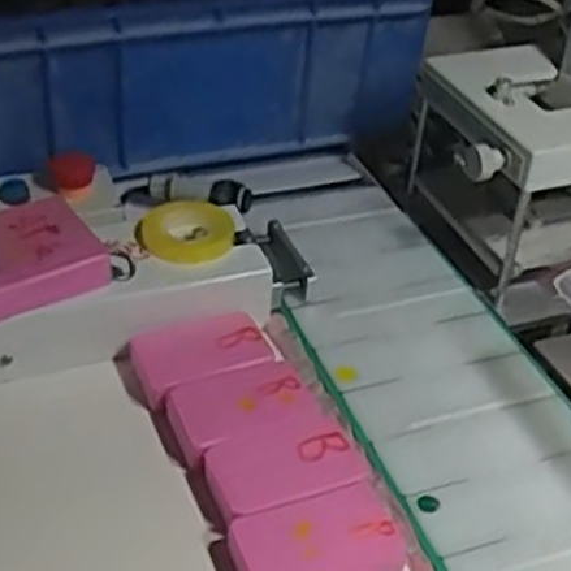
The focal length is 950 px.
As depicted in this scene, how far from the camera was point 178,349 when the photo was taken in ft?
1.724

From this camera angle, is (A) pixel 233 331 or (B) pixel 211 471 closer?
(B) pixel 211 471

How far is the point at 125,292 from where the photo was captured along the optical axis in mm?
520

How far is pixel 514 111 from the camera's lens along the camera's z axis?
0.577 m

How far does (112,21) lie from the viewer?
23.88 inches

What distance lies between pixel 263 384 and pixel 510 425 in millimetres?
132

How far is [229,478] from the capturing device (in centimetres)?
44.7

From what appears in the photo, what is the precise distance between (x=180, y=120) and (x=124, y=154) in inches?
1.86

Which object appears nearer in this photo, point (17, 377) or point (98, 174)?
point (17, 377)

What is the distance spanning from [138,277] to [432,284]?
189 mm

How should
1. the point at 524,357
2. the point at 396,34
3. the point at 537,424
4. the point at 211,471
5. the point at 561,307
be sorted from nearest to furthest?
the point at 211,471, the point at 537,424, the point at 524,357, the point at 561,307, the point at 396,34

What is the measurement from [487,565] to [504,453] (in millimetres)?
70

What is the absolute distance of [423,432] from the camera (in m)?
0.493

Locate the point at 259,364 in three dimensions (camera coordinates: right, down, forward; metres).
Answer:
(-0.014, 0.043, 0.510)

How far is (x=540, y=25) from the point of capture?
63.2cm

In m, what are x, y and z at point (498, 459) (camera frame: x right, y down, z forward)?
(0.108, 0.088, 0.479)

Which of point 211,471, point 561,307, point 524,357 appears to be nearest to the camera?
point 211,471

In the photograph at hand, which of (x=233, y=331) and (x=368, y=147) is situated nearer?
(x=233, y=331)

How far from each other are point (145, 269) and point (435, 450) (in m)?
0.186

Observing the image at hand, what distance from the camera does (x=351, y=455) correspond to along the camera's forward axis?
462mm

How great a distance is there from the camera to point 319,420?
481 millimetres

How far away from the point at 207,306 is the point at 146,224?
0.201 ft

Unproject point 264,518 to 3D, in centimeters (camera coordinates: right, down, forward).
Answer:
(-0.9, 10.5, 42.6)
